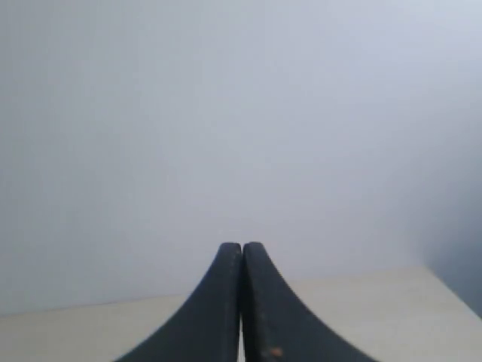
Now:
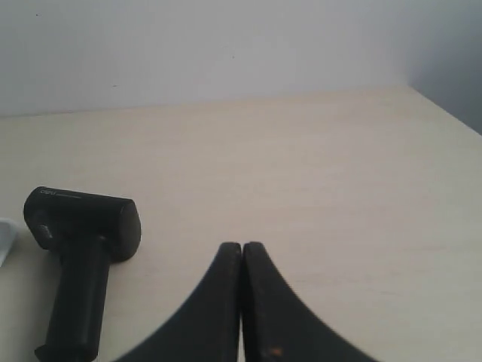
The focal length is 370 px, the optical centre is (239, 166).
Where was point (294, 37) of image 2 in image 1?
[330, 230]
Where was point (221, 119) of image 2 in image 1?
hidden
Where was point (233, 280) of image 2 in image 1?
on the gripper
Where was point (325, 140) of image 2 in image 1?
[368, 335]
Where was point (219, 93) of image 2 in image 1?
hidden
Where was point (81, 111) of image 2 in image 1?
[153, 297]
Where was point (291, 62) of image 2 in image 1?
[330, 249]
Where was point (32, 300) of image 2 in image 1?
out of view
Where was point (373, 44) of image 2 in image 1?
[402, 233]
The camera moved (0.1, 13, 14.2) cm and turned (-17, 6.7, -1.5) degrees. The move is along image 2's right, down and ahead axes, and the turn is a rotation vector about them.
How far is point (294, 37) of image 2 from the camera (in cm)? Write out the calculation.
Same point in image 1: (330, 230)
Lens distortion: small
Corrected for the turn = (330, 230) rotated by (17, -6.7, 1.5) degrees = (284, 121)
Parallax in y = 121 - 37 = 84 px
Pixels from centre = 121 - 166 = -45 px
Depth = (focal length × move down - pixels from centre × move ahead) / parallax = (370 × 13 - (-45) × 14.2) / 84 = (4810 - (-639)) / 84 = 5449 / 84 = 64.9 cm
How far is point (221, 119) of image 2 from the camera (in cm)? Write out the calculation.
Same point in image 1: hidden, so can't triangulate
Depth by eye ≈ 64.8 cm
